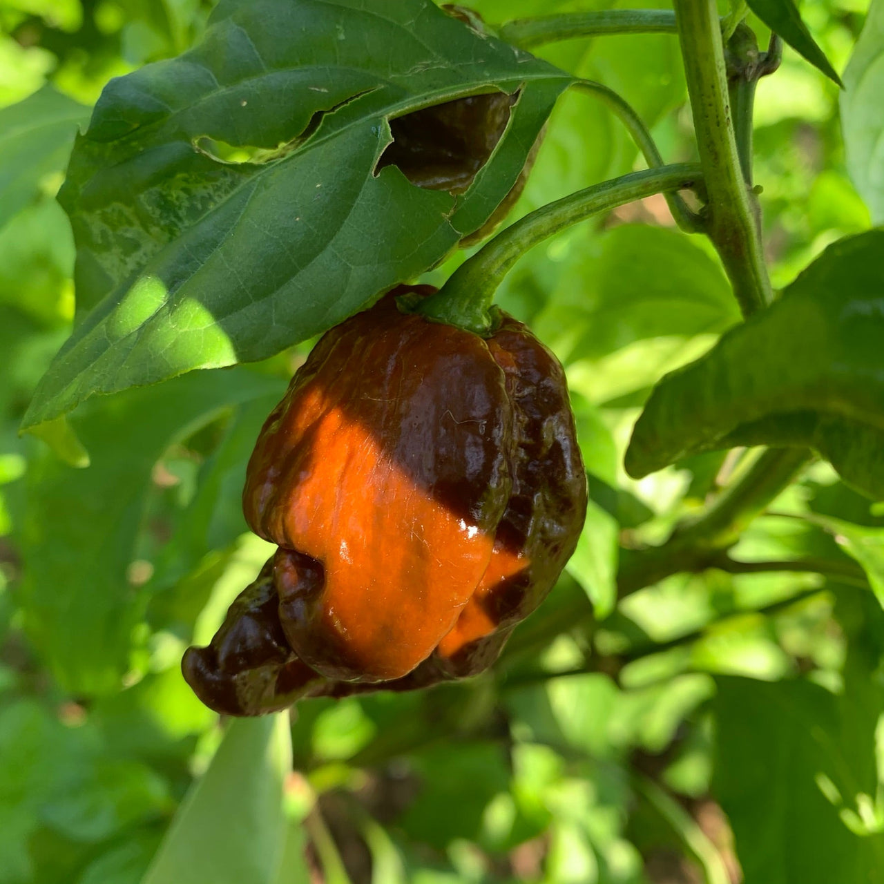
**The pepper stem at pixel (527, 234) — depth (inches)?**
approx. 6.1 inches

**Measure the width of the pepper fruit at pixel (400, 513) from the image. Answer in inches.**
approx. 1.4 inches

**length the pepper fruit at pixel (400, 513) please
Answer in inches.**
approx. 2.0 inches

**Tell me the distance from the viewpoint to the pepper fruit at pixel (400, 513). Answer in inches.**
approx. 5.8 inches

